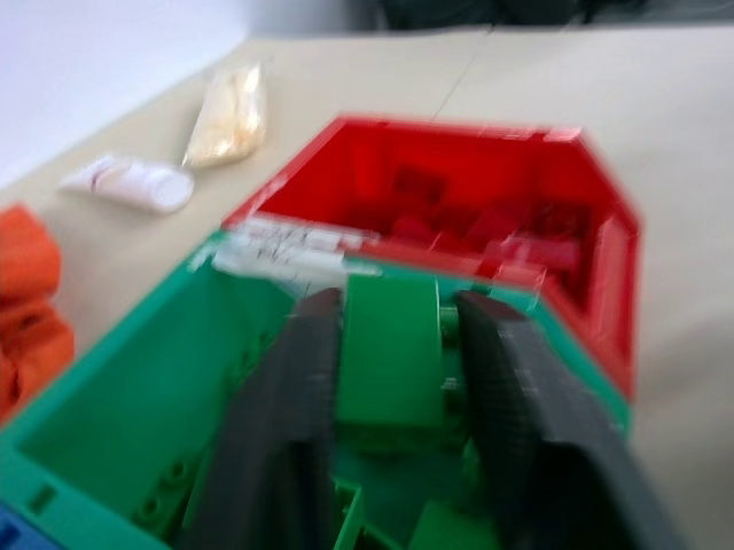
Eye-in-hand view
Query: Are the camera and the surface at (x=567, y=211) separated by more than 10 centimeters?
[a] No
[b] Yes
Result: b
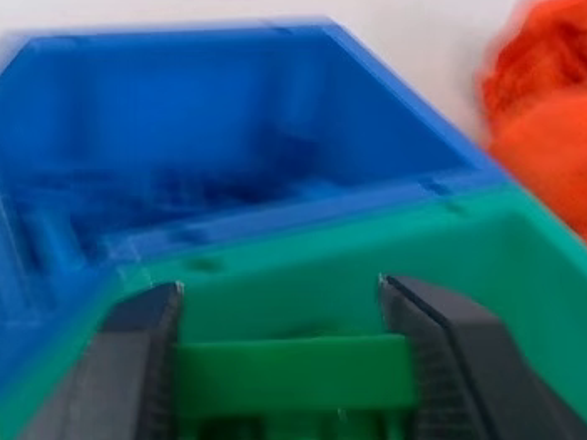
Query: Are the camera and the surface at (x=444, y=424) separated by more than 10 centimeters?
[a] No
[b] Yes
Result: a
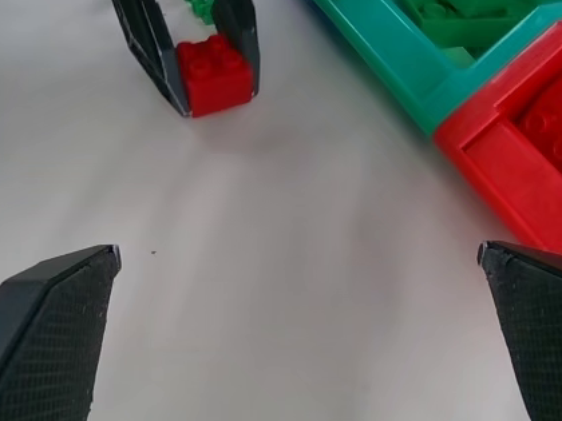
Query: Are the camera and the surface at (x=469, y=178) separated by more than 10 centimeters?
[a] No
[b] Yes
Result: b
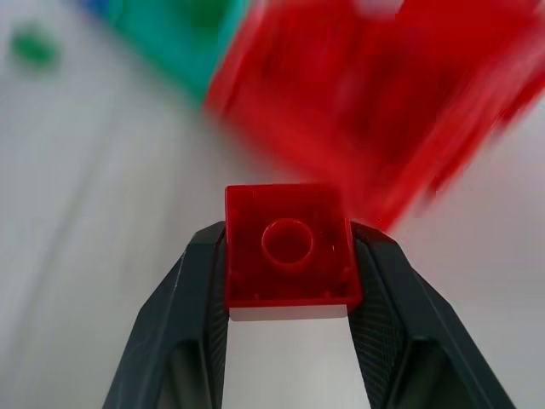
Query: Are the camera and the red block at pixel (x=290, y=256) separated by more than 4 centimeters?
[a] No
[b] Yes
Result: b
